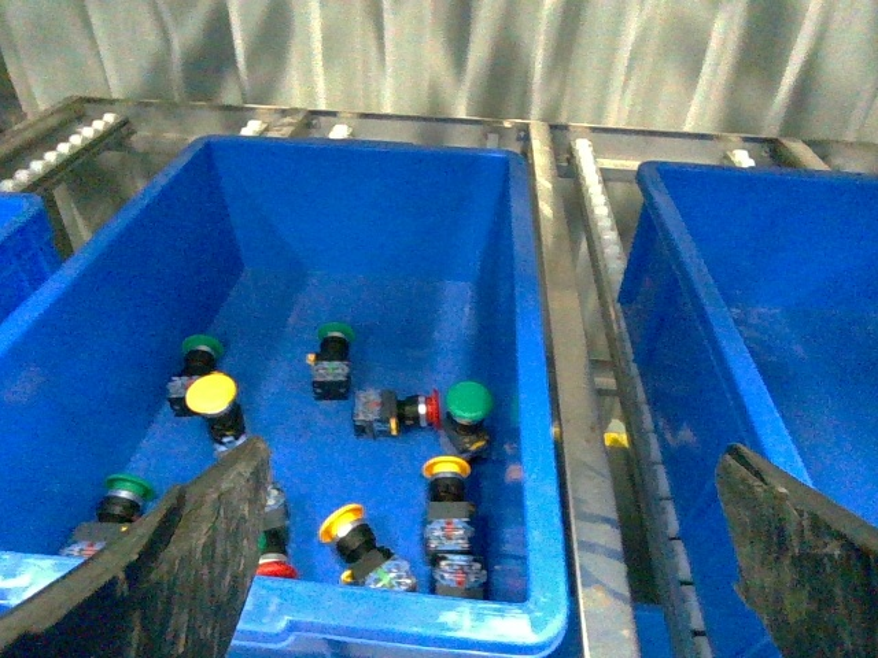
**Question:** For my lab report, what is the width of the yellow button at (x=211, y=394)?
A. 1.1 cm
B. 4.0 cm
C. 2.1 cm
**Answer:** B

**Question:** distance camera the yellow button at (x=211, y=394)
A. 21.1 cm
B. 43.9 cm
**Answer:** B

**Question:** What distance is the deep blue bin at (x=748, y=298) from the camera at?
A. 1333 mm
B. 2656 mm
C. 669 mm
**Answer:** C

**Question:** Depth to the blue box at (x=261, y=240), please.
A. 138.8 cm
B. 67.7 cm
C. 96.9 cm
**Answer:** B

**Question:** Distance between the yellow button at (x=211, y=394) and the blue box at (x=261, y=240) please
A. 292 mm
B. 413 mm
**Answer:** A

